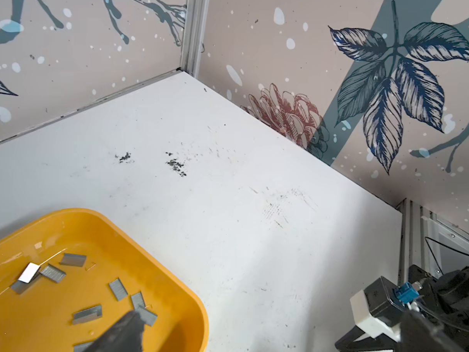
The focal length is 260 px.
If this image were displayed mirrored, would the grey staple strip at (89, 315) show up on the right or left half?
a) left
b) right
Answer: b
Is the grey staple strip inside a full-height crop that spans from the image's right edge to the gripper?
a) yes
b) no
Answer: b
